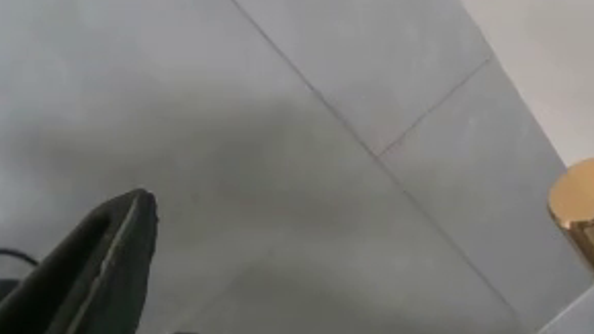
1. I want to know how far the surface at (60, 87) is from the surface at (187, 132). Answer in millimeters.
~110 mm
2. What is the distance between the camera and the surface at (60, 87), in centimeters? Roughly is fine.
~60 cm
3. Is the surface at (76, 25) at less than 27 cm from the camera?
No
